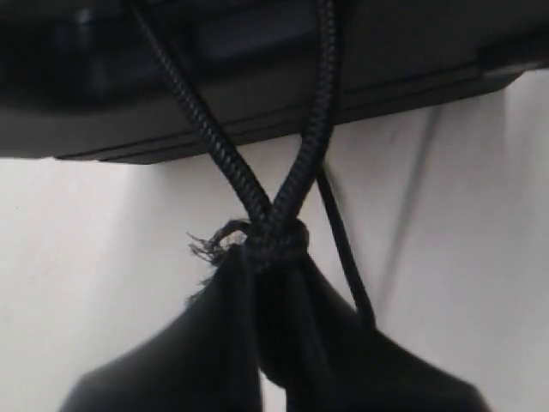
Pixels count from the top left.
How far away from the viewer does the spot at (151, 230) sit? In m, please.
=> 0.334
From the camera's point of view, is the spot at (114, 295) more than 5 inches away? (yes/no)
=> Yes.
